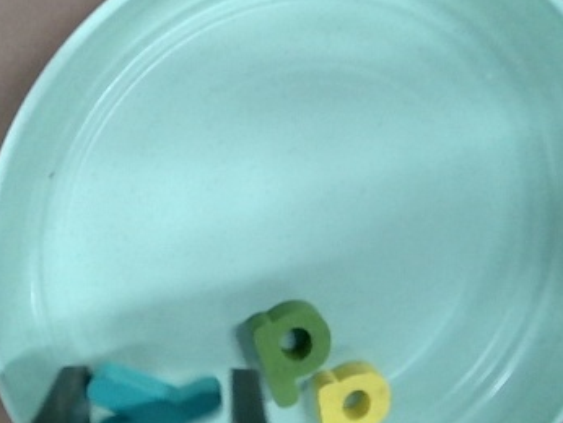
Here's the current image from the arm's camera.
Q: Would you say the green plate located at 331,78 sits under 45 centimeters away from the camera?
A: Yes
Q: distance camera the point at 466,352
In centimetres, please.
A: Approx. 23.3 centimeters
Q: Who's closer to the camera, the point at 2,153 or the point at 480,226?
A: The point at 2,153
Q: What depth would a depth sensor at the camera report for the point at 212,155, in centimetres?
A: Approx. 18.8 centimeters
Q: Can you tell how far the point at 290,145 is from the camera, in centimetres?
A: Approx. 19.5 centimeters
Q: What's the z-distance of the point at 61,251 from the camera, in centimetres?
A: Approx. 17.6 centimeters
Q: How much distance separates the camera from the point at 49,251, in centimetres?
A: Approx. 17.3 centimeters
